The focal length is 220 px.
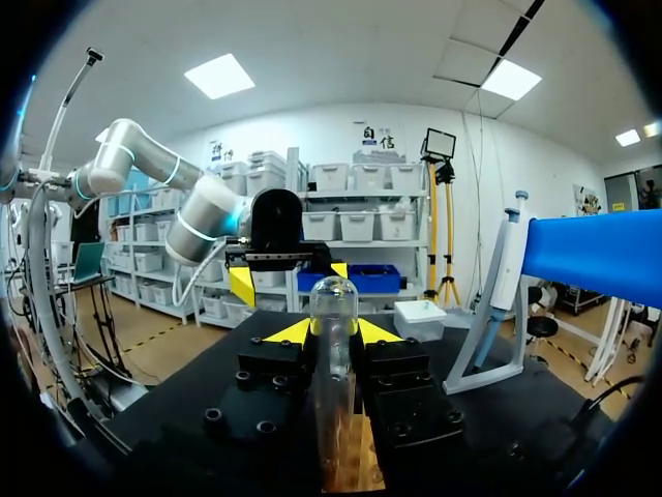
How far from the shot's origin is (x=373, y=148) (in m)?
2.271

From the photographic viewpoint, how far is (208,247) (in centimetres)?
37.3

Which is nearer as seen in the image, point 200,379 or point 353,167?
point 200,379

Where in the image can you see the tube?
(333, 311)

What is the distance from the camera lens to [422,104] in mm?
2173

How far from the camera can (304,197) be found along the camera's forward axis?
1804 mm

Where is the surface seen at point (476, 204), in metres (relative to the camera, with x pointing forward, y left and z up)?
(2.151, -1.648, 0.436)

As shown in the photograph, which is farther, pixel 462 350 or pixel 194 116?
pixel 194 116

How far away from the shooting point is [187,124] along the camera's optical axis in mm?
2313

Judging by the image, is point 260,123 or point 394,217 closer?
point 394,217

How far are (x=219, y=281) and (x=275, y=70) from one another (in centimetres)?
222.6

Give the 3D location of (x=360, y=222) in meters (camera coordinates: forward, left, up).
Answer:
(1.690, -0.193, 0.153)

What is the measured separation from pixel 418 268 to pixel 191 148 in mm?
3468

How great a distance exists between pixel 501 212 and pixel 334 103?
2.474 meters

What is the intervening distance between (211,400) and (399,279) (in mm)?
1602

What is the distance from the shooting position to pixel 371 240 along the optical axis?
1720 millimetres

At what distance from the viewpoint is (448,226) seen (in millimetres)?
1808

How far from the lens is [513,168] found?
81.92 inches
